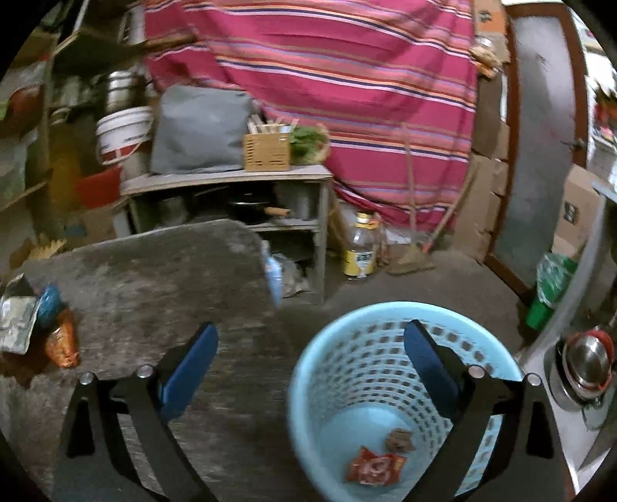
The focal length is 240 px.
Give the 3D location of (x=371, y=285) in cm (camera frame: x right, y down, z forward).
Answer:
(30.1, 15.2, 112.9)

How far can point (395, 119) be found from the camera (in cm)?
105.1

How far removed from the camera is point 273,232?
41.62 inches

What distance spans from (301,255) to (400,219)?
2.088ft

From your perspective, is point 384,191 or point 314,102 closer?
point 314,102

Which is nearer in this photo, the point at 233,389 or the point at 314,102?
the point at 233,389

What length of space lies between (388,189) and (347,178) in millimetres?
239

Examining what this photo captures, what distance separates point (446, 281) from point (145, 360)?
135.1 centimetres

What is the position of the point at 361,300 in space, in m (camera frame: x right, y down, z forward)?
(0.231, 0.207, 1.034)

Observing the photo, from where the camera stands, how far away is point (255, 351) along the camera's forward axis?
21.3 centimetres

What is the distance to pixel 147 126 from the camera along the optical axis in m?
0.779

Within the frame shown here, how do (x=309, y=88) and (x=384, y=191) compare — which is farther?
(x=384, y=191)

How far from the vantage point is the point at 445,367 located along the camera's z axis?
69mm

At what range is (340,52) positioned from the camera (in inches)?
32.53

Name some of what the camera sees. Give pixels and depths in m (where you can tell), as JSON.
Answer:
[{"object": "brown scrap", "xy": [399, 440], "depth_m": 0.267}, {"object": "red packet", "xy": [374, 469]}, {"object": "blue basket", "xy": [308, 386], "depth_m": 0.179}]

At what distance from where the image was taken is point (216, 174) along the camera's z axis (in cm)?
75.0

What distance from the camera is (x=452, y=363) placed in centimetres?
7.0

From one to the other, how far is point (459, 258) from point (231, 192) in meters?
1.424
